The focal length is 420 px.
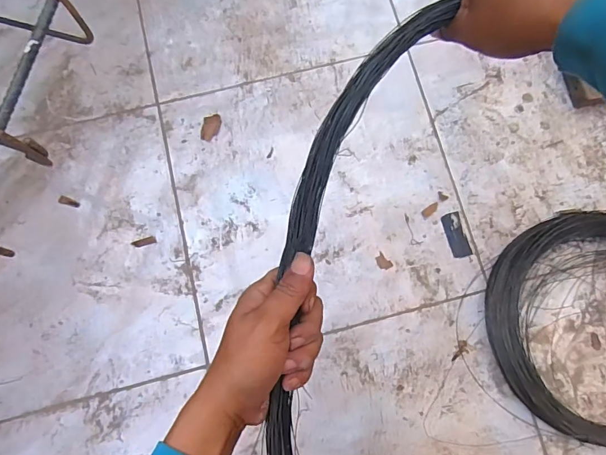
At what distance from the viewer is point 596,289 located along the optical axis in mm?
554

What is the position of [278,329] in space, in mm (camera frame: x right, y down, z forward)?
(-17, 73, 296)

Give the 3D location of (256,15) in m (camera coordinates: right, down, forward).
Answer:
(-0.073, -0.344, 0.703)

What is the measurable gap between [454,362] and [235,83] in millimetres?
526

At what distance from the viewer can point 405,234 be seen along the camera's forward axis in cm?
59.5

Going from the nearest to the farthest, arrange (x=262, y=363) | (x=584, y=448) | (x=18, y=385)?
(x=262, y=363) → (x=584, y=448) → (x=18, y=385)

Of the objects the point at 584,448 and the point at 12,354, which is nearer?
the point at 584,448

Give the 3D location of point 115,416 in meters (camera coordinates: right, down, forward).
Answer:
(-0.246, 0.251, 0.568)

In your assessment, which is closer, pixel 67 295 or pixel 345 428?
pixel 345 428

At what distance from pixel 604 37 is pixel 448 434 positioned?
0.484 metres

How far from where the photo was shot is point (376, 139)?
2.083 feet

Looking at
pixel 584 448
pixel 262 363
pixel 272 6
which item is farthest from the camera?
pixel 272 6

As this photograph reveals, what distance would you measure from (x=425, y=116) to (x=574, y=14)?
0.416 m

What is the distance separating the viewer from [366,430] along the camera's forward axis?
0.536 metres

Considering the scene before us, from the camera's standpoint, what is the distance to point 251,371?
0.939 feet

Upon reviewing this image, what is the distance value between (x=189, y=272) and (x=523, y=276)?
0.464 m

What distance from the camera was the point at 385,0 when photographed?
2.267 feet

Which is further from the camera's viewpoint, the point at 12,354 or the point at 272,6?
the point at 272,6

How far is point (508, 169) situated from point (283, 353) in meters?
0.480

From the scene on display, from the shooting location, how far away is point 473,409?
0.529 m

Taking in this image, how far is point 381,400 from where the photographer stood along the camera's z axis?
0.543 m

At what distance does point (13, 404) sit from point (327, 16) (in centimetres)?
73.0

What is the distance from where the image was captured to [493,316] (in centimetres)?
53.7
